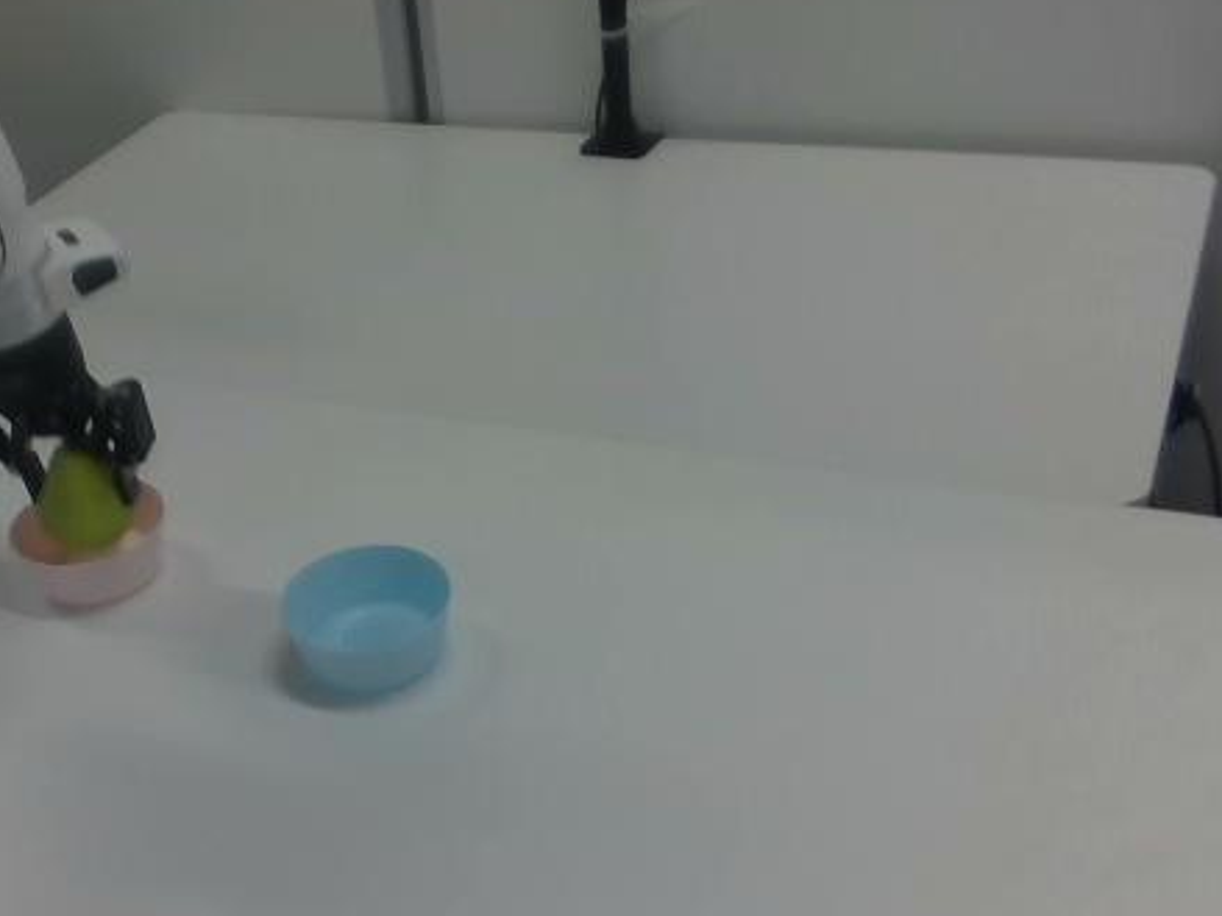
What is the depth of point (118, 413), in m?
1.19
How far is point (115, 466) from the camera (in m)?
1.23
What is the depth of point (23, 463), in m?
1.25
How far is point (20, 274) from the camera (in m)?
1.10
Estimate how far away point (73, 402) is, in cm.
119.1
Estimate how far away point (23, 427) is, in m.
1.21
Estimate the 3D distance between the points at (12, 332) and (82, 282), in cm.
5.9
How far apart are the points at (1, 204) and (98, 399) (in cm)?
17.4
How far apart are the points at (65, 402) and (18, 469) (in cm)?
9.5
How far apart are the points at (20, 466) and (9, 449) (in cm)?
2.2
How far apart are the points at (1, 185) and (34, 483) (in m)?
0.28
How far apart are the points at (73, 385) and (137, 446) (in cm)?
6.4
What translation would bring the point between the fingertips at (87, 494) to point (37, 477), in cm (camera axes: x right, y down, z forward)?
-3.7, -1.3, -0.2
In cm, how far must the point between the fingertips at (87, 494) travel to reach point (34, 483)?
4.0
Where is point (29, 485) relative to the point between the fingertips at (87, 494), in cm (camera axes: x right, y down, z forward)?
-4.2, -0.6, -1.0
